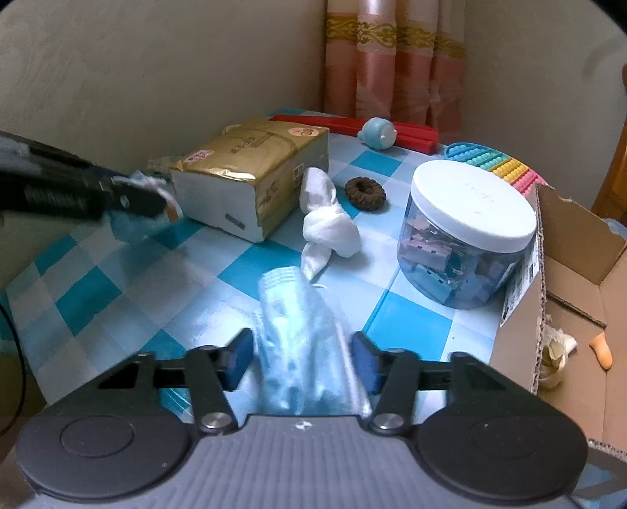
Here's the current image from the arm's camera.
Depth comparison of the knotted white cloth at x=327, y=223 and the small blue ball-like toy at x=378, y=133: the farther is the small blue ball-like toy.
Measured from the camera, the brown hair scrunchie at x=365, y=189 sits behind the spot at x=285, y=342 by 14.6 cm.
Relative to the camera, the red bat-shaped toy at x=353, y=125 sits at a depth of 40.2 cm.
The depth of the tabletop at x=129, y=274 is 20.8 cm.
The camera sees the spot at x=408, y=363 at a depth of 9.1 cm.
